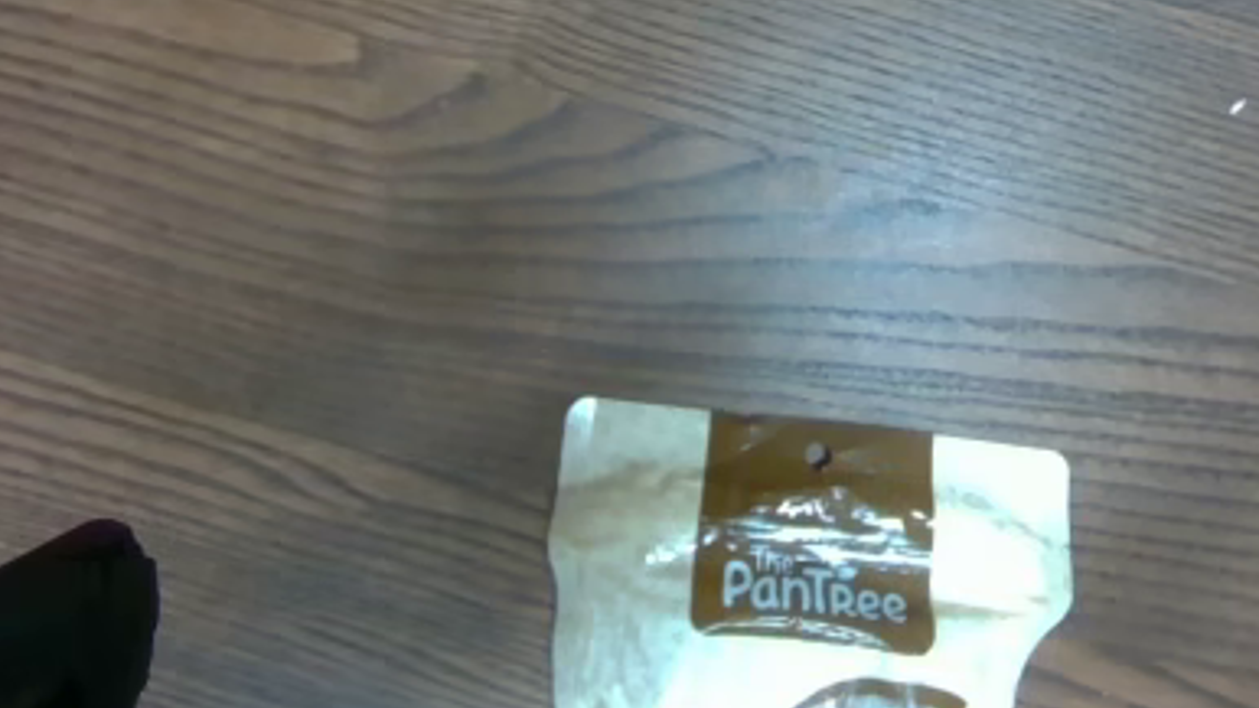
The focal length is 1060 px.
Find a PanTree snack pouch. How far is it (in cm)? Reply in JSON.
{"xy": [817, 566], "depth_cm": 31.2}
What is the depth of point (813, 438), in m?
0.327
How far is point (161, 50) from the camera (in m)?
0.331
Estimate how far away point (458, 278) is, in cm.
32.9
